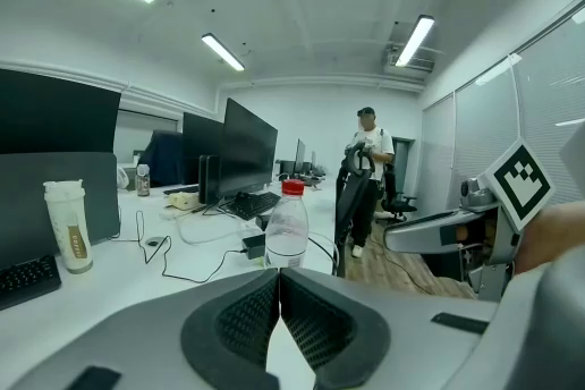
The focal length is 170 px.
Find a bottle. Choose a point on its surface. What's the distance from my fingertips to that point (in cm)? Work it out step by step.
Where the fingertips would meet: pixel (285, 264), depth ≈ 11.0 cm
Bottle: pixel (287, 228), depth ≈ 23.5 cm
Forward = object depth - fingertip depth = 23.5 - 11.0 = 12.5 cm
Right of the fingertips ≈ 1.1 cm
Down from the fingertips ≈ 0.7 cm
Total distance = sqrt(forward^2 + right^2 + down^2) = sqrt(12.5^2 + 1.1^2 + 0.7^2) = 12.6 cm
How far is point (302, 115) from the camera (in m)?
3.603
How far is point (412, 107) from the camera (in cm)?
289.5
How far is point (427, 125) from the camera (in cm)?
252.1
